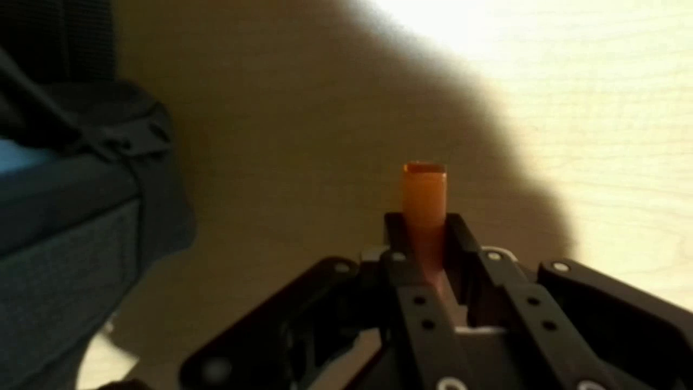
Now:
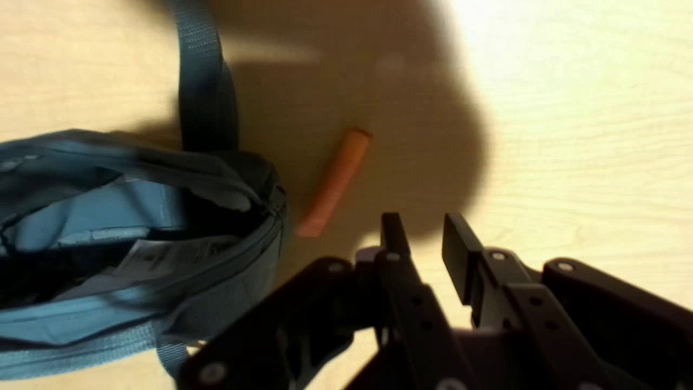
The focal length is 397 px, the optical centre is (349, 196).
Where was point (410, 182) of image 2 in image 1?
[418, 158]
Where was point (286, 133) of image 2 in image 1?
[208, 68]
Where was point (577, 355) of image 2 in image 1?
on the gripper
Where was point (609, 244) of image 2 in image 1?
out of view
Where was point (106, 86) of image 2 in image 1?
out of view
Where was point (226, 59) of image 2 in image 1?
out of view
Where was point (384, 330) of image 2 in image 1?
on the gripper
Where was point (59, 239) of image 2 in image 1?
out of view
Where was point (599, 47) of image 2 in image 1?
out of view
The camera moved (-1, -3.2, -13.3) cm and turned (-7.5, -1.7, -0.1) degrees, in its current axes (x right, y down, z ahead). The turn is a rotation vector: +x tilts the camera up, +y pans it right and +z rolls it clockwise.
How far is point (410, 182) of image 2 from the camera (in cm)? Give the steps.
Same point in image 1: (418, 158)
Lens distortion: small
Corrected for the turn = (418, 158) rotated by (7.5, 1.7, 0.1) degrees = (432, 104)
Disparity in y = 104 - 182 = -78 px
Pixels from centre = 104 - 196 = -92 px
Depth = (focal length × move down - pixels from centre × move ahead) / disparity = (397 × (-3.2) - (-92) × (-13.3)) / (-78) = (-1270.4 - 1223.6) / (-78) = -2494 / (-78) = 32.0 cm
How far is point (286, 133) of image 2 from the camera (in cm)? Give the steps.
Same point in image 1: (208, 68)
Lens distortion: small
Corrected for the turn = (208, 68) rotated by (7.5, 1.7, 0.1) degrees = (214, 9)
Disparity in y = 9 - 133 = -124 px
Pixels from centre = 9 - 196 = -187 px
Depth = (focal length × move down - pixels from centre × move ahead) / disparity = (397 × (-3.2) - (-187) × (-13.3)) / (-124) = (-1270.4 - 2487.1) / (-124) = -3757.5 / (-124) = 30.3 cm
